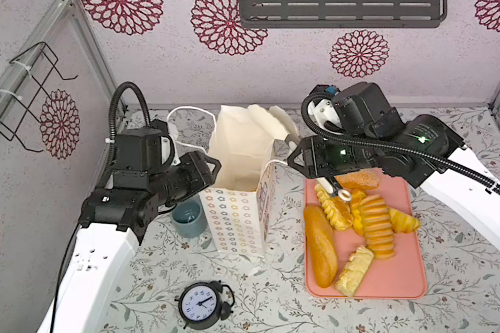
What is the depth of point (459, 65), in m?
1.178
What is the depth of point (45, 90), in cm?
83.5
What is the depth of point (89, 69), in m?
1.117
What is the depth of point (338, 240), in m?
0.949
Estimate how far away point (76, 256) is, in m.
0.473
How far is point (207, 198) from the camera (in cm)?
75.1
